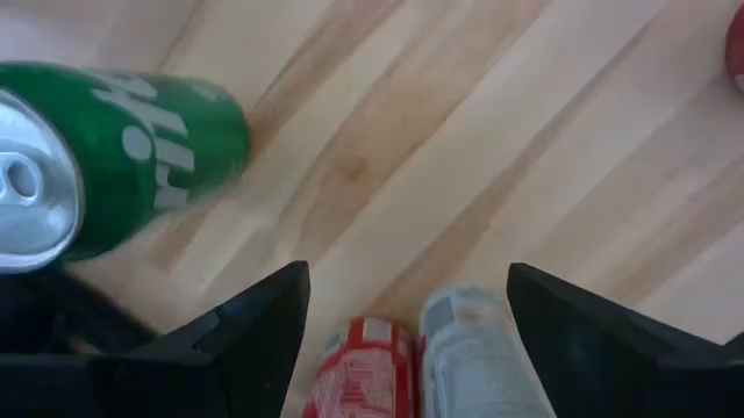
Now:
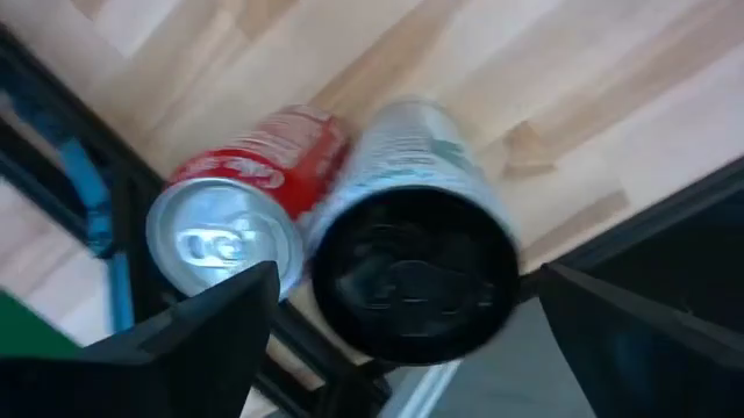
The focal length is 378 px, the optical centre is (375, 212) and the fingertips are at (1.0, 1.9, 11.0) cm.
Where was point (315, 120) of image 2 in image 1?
[385, 347]
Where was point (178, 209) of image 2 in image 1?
out of view
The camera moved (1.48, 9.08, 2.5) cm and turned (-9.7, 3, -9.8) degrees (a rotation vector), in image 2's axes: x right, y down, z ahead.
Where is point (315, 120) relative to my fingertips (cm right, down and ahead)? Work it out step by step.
Match in image 1: (385, 347)
Lens distortion: small
With the camera's turn undone = (385, 347) rotated by (9.7, -3, 9.8) degrees = (348, 277)
Shift in y = 277 - 120 = 157 px
Pixels from centre = 277 - 212 = 65 px
Depth = (focal length * move down - pixels from centre * move ahead) / shift = (378 * 9.08 - 65 * 2.5) / 157 = (3432.24 - 162.5) / 157 = 3269.74 / 157 = 20.8 cm
Right of the camera = (x - centre x) * depth / focal length = (315 - 375) * 20.8 / 378 = -3.3 cm
Down from the camera = (y - centre y) * depth / focal length = (120 - 212) * 20.8 / 378 = -5.1 cm
Offset = (right, down, depth) - fingertips = (-3.3, -5.1, 20.8) - (1.0, 1.9, 11.0) = (-4.3, -7.0, 9.8) cm
Is that point where the fingertips would close? no
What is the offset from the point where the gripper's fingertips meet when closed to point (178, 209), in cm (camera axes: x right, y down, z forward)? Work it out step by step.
Match in image 1: out of view, so can't triangulate
Depth ~ 13.3 cm
Right of the camera = (x - centre x) * depth / focal length = (178 - 375) * 13.3 / 378 = -6.9 cm
Down from the camera = (y - centre y) * depth / focal length = (209 - 212) * 13.3 / 378 = -0.1 cm
Offset = (right, down, depth) - fingertips = (-6.9, -0.1, 13.3) - (1.0, 1.9, 11.0) = (-7.9, -2.0, 2.3) cm
Is that point where the fingertips would close? no
